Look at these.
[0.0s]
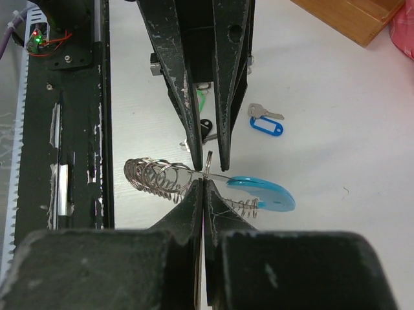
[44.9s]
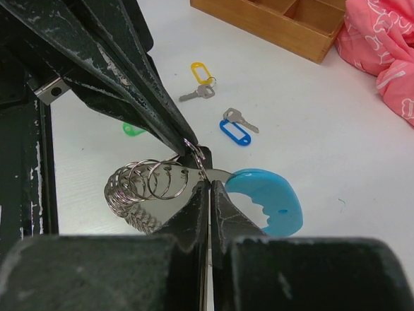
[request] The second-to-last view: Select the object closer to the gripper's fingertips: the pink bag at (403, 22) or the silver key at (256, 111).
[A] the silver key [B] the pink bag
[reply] [A]
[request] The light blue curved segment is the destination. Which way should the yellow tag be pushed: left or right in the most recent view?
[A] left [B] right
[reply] [B]
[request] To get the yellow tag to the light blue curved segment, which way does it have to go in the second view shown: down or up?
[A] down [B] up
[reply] [A]
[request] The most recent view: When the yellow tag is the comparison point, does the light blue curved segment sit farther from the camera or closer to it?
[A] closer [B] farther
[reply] [A]
